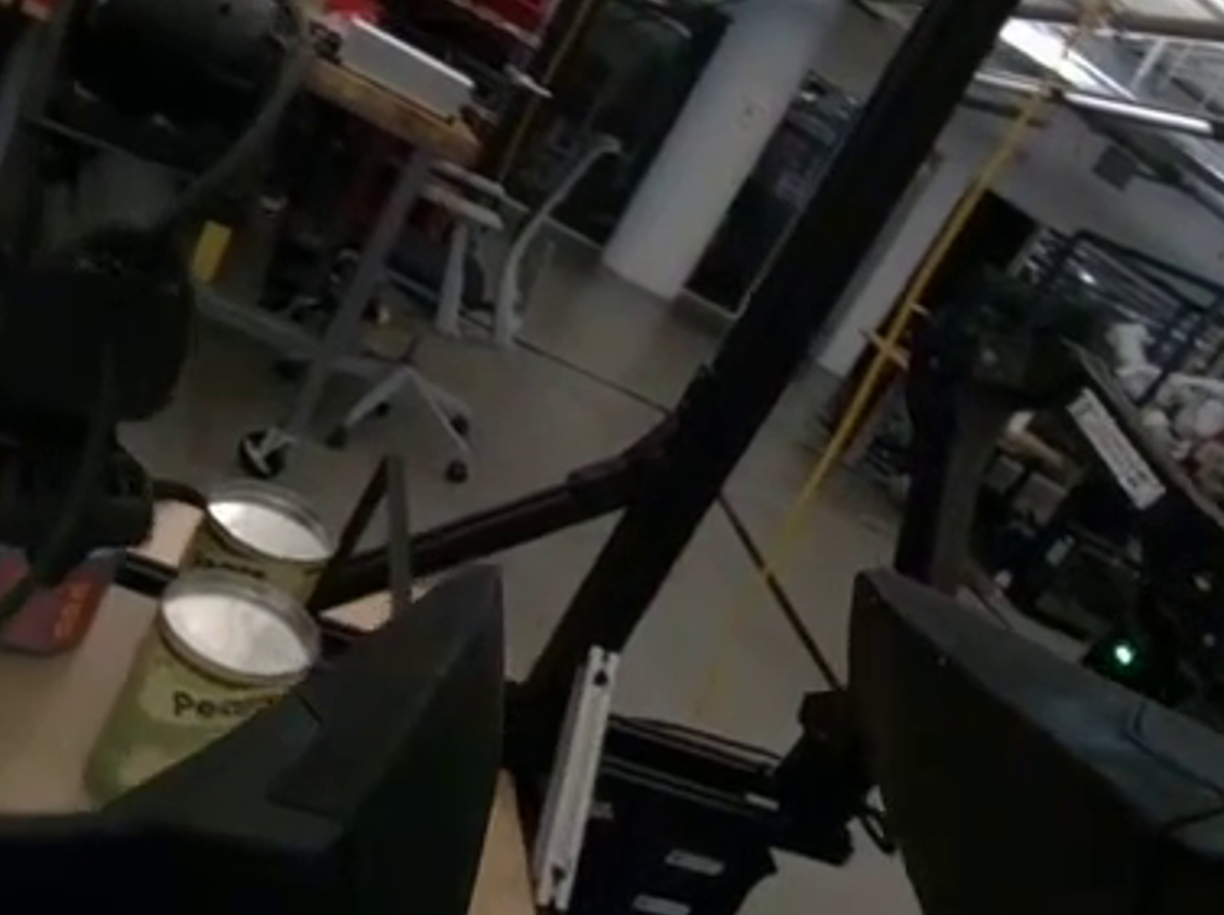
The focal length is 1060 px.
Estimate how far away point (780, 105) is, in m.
5.409
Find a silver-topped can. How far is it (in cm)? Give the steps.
Location: (264, 543)
Edge pixels: (202, 519), (330, 554)
Size in pixels = √((330 − 202)² + (554 − 519)²) = 133 px
Physical size ≈ 6.3 cm
Depth = focal length × physical size ÷ size in pixels = 1060 × 6.3 ÷ 133 = 50.2 cm
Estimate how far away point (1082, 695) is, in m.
0.076
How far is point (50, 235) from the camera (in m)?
0.349
